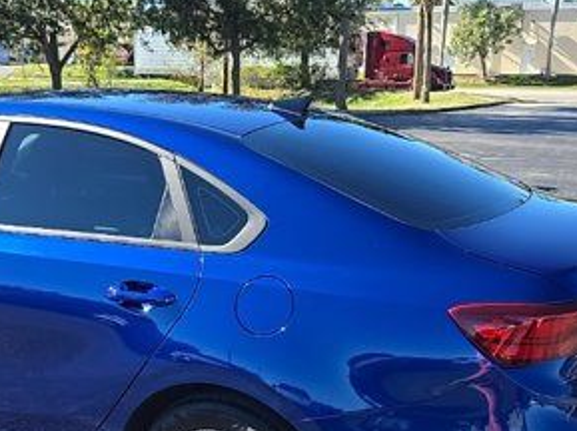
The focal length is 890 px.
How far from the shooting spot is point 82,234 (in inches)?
124

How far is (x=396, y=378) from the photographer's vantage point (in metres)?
2.61

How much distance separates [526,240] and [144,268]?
1242mm

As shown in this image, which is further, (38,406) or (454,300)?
(38,406)

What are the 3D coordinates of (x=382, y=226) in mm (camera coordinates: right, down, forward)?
(288, 39, 2870)

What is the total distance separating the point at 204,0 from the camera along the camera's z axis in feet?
92.7

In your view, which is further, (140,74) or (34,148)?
(140,74)

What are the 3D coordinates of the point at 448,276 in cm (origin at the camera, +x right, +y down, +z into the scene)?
(46, 18, 270)

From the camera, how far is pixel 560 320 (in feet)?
8.74

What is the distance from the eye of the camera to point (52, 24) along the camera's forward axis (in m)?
27.2

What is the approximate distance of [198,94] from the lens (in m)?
4.16

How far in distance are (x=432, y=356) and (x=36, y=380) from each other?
1453 mm

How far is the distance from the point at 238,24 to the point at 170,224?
2637 centimetres

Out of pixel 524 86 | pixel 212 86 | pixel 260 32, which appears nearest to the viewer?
pixel 260 32

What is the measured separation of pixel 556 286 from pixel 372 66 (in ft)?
152

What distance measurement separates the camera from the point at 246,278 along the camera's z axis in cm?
282

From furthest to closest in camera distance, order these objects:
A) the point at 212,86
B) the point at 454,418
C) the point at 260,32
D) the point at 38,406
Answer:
the point at 212,86
the point at 260,32
the point at 38,406
the point at 454,418

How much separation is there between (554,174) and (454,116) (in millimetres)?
16169

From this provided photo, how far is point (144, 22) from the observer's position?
93.2 ft

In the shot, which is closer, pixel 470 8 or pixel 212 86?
pixel 212 86

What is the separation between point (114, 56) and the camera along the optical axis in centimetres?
3295

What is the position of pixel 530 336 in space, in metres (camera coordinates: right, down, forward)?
(0.68, 0.35, 2.61)

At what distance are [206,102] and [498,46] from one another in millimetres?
69320
